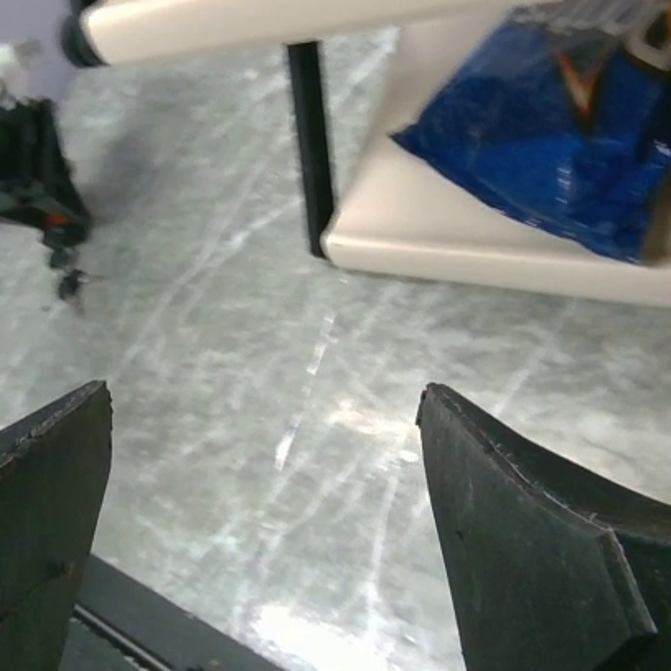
Prompt: What's the horizontal offset of the blue snack bag at 559,126 from the tool tip in this view? Use a full sentence.
Response: For the fingers to line up with the blue snack bag at 559,126, the hand should shift 13.3 cm right.

Prompt: Along the line the hand is pointing, how far ahead of the fingertips does the blue snack bag at 559,126 lie? Use a full sentence.
Response: The along-axis distance from the fingertips to the blue snack bag at 559,126 works out to 18.6 cm.

